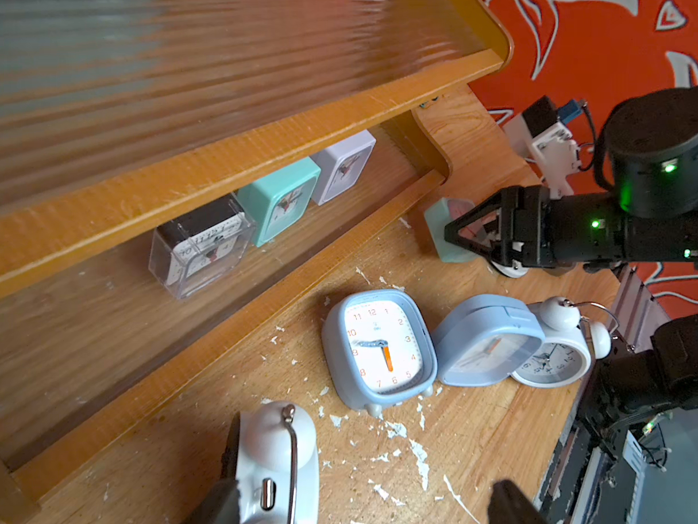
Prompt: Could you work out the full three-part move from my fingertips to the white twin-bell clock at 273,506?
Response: Left: 41 mm, down: 87 mm, forward: 57 mm

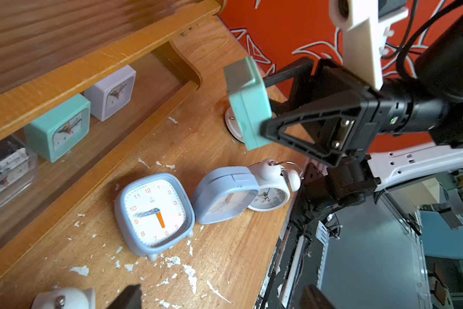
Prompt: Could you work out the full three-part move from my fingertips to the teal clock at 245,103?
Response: Right: 24 mm, up: 39 mm, forward: 141 mm

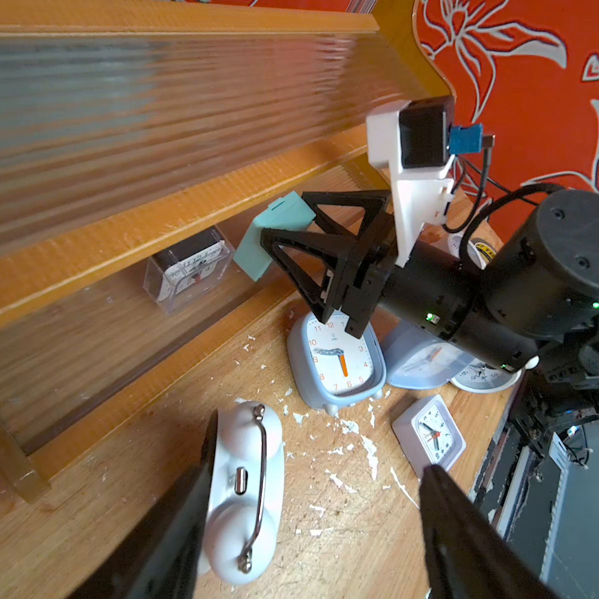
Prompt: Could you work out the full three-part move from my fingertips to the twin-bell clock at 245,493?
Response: Left: 36 mm, down: 93 mm, forward: 58 mm

